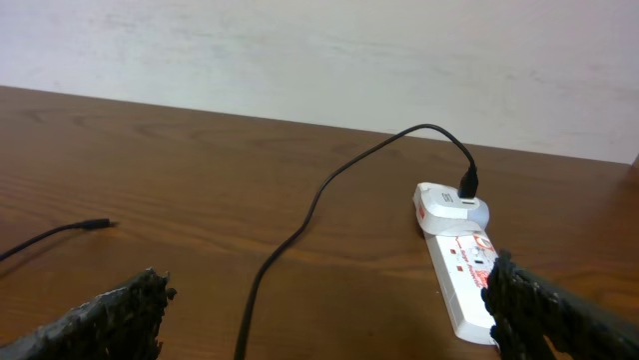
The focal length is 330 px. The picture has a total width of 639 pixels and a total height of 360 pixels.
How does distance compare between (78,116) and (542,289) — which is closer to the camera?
(542,289)

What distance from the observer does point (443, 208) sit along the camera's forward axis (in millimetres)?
328

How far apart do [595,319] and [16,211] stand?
1.560 feet

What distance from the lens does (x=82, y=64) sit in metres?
0.594

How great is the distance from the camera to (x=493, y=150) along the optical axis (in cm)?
57.7

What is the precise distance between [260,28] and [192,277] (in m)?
0.420

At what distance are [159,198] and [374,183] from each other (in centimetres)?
27.7

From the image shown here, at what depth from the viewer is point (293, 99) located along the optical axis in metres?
0.600

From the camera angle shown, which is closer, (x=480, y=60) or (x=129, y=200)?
(x=129, y=200)

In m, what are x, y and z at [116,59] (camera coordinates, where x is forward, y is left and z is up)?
(0.584, 0.364, 0.216)

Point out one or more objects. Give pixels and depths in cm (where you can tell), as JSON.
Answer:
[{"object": "cable", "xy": [304, 227]}, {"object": "white wall", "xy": [319, 60], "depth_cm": 56.0}, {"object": "socket", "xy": [461, 270], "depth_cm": 29.6}]

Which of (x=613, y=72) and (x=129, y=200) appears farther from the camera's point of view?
(x=613, y=72)

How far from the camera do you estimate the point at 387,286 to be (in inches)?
11.92

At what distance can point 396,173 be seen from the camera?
1.576ft

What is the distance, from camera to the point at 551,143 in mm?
603

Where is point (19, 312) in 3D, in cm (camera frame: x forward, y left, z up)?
(25.2, 23.2, -10.5)

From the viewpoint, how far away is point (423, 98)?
22.87 inches

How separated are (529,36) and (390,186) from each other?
0.343 m
